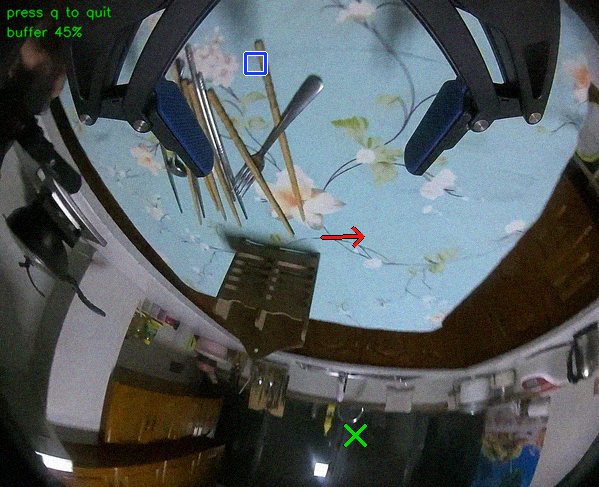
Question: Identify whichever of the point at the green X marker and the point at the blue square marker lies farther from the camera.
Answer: The point at the green X marker

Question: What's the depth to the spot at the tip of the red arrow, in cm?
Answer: Roughly 32.4 cm

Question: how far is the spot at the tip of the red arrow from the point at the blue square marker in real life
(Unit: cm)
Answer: Roughly 25.8 cm

